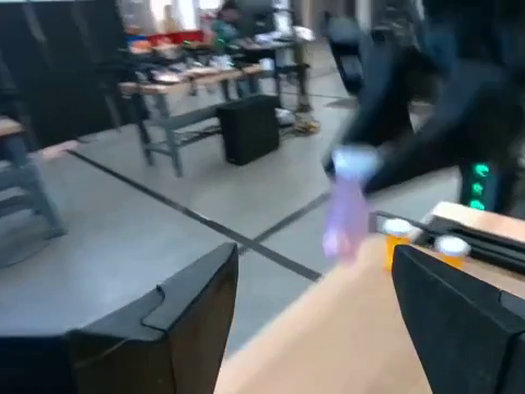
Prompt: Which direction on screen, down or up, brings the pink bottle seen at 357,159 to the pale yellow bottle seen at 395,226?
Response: down

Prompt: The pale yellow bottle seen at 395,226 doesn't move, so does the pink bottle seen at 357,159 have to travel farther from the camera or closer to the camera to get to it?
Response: farther

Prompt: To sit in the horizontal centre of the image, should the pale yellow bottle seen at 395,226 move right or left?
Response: left

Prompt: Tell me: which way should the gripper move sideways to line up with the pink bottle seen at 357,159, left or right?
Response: right

